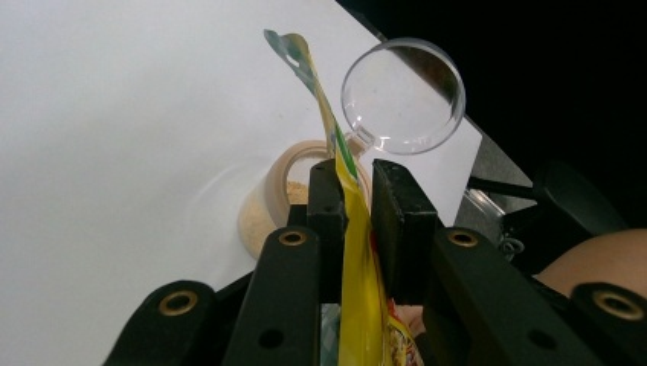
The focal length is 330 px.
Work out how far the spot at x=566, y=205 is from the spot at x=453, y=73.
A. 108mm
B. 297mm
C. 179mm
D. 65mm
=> B. 297mm
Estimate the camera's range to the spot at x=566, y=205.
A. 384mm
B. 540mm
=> A. 384mm
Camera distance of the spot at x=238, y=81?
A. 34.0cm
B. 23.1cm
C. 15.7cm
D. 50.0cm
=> A. 34.0cm
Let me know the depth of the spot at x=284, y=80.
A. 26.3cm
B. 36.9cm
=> B. 36.9cm
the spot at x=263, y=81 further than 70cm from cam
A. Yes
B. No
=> B. No
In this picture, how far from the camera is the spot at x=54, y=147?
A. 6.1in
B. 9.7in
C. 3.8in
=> B. 9.7in
